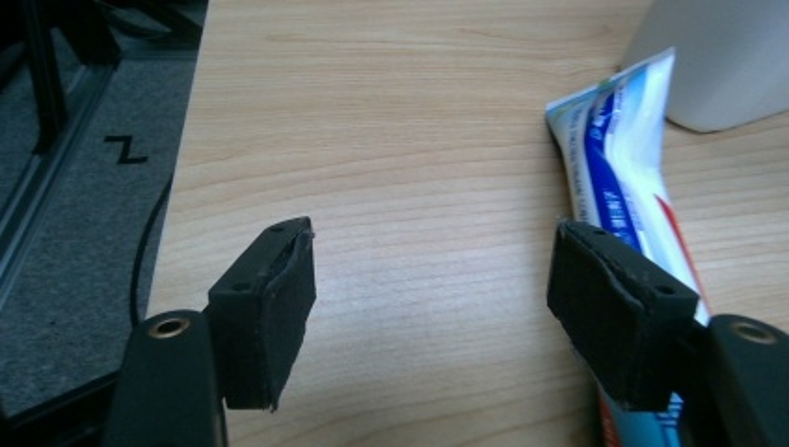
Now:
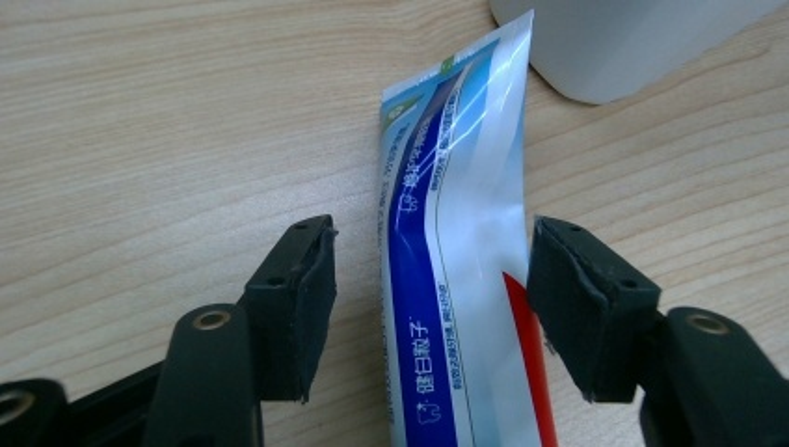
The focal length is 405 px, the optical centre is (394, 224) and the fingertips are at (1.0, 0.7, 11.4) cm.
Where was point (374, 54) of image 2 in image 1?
[539, 85]
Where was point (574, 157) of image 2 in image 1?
[686, 162]
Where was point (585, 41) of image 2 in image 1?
[701, 79]
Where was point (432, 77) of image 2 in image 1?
[592, 90]
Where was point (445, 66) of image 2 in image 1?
[602, 83]
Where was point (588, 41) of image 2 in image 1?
[704, 79]
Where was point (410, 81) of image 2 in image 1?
[571, 95]
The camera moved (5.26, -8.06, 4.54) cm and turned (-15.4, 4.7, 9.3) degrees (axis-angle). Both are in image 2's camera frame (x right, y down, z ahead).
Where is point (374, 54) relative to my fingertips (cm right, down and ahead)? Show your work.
Same point in image 1: (539, 85)
Lens distortion: small
Without the rotation = (539, 85) rotated by (15.4, -4.7, -9.3) degrees = (485, -70)
Parallax in y = -70 - 54 = -124 px
Pixels from centre = -70 - 224 = -294 px
Depth = (focal length × move down - pixels from centre × move ahead) / parallax = (405 × (-8.06) - (-294) × 4.54) / (-124) = (-3264.3 - (-1334.76)) / (-124) = -1929.54 / (-124) = 15.6 cm
Right of the camera = (x - centre x) × depth / focal length = (374 - 394) × 15.6 / 405 = -0.8 cm
Down from the camera = (y - centre y) × depth / focal length = (54 - 224) × 15.6 / 405 = -6.5 cm
Offset = (right, down, depth) - fingertips = (-0.8, -6.5, 15.6) - (1.0, 0.7, 11.4) = (-1.8, -7.2, 4.2) cm
Between the fingers? no
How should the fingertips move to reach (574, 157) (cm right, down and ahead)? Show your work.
Same point in image 1: (686, 162)
Lens distortion: small
Without the rotation = (686, 162) rotated by (15.4, -4.7, -9.3) degrees = (640, 3)
Parallax in y = 3 - 157 = -154 px
Pixels from centre = 3 - 224 = -221 px
Depth = (focal length × move down - pixels from centre × move ahead) / parallax = (405 × (-8.06) - (-221) × 4.54) / (-154) = (-3264.3 - (-1003.34)) / (-154) = -2260.96 / (-154) = 14.7 cm
Right of the camera = (x - centre x) × depth / focal length = (574 - 394) × 14.7 / 405 = 6.5 cm
Down from the camera = (y - centre y) × depth / focal length = (157 - 224) × 14.7 / 405 = -2.4 cm
Offset = (right, down, depth) - fingertips = (6.5, -2.4, 14.7) - (1.0, 0.7, 11.4) = (5.5, -3.1, 3.3) cm
Between the fingers? no
